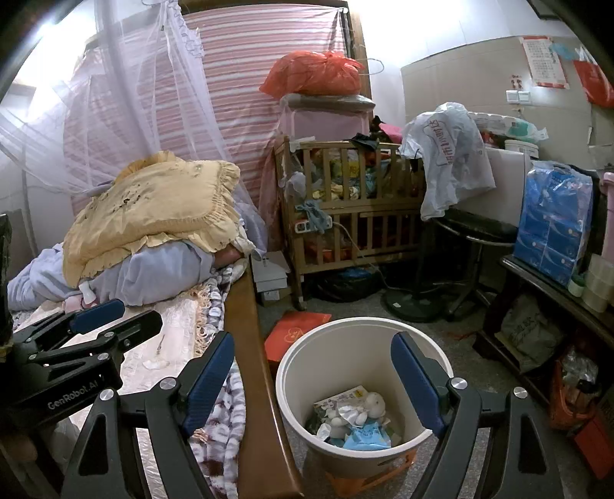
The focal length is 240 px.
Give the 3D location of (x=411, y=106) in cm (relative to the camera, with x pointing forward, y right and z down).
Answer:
(152.4, 88.6, -143.1)

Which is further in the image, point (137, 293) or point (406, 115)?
point (406, 115)

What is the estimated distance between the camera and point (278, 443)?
22.3cm

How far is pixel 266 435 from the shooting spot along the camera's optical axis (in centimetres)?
23.4

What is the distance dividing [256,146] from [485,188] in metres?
1.422

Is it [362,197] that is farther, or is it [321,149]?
[362,197]

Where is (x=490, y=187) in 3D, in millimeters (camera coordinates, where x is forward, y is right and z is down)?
(735, 765, -358)

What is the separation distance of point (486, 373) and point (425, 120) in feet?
3.471

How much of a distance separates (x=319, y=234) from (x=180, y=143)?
2.433 feet

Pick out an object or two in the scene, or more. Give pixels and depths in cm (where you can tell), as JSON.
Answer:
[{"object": "small crumpled white scrap", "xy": [154, 363], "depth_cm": 33.9}, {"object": "red flat box", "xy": [296, 332]}, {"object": "white trash bin", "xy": [303, 361], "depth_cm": 39.1}, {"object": "dark shelf", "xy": [553, 292]}, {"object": "wooden crib", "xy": [353, 200], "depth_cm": 108.1}, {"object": "red bag", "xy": [313, 75], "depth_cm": 88.6}]

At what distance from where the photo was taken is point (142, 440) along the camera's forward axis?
0.626 ft

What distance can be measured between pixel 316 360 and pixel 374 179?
0.942m

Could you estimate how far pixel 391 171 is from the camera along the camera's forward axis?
1.063m

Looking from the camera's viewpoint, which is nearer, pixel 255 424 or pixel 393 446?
pixel 255 424

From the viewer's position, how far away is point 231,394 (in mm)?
279

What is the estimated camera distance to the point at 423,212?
2.930 feet

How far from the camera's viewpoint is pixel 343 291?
4.031 feet

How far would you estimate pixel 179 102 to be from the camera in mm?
601
